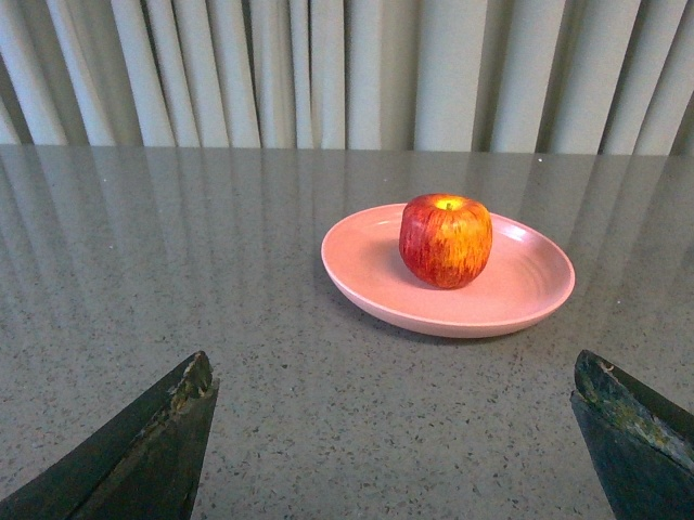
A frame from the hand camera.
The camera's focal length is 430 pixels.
The gap between the jaw tips and the plate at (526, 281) is about 27.3 cm.
The lateral move that lines the hand up with the apple is 5.8 cm to the right.
In camera coordinates, the apple has a depth of 29.3 cm.
